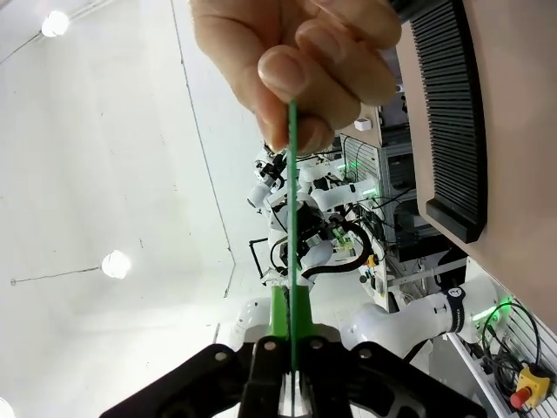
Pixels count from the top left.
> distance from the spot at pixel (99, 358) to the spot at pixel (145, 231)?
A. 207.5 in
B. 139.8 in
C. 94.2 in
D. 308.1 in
C
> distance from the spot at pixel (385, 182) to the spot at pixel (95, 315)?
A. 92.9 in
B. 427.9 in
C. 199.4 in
C
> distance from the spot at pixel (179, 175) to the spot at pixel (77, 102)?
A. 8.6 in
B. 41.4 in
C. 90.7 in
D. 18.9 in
C
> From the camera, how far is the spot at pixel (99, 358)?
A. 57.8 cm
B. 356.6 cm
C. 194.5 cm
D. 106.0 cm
B
